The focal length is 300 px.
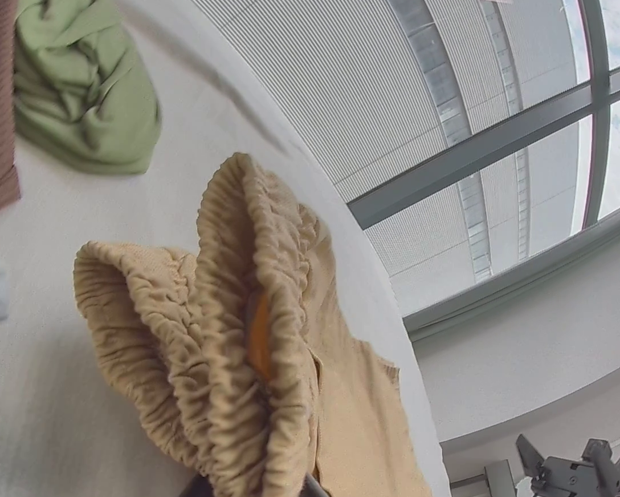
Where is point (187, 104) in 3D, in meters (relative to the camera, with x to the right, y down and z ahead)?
(-0.108, -0.139, 0.254)

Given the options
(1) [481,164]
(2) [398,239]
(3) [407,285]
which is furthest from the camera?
(3) [407,285]

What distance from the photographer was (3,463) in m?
0.036

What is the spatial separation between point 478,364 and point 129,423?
2.168m

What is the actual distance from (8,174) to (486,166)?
1642 millimetres

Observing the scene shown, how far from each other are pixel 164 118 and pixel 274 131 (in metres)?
0.398

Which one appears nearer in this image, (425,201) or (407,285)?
(425,201)

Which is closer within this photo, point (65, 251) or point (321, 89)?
point (65, 251)

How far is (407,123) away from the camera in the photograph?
4.235 ft

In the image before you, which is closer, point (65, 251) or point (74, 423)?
point (74, 423)

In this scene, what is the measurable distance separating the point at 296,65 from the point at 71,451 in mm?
1218

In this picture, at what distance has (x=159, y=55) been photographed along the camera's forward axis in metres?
0.254

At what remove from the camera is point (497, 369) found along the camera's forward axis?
1.692 m

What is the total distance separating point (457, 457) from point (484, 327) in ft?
3.362

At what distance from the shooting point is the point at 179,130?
0.215m

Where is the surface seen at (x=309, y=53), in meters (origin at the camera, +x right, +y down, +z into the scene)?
(0.025, -0.708, 1.014)

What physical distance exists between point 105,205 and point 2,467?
4.46 inches

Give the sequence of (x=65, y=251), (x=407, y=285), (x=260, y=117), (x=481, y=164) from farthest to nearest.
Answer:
1. (x=407, y=285)
2. (x=481, y=164)
3. (x=260, y=117)
4. (x=65, y=251)

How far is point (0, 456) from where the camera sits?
3.7 cm

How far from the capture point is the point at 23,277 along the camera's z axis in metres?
0.069

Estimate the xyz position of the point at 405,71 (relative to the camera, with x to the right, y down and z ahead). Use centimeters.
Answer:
(39.9, -70.9, 113.1)

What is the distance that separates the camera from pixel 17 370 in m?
0.054

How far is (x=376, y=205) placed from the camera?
1452 millimetres
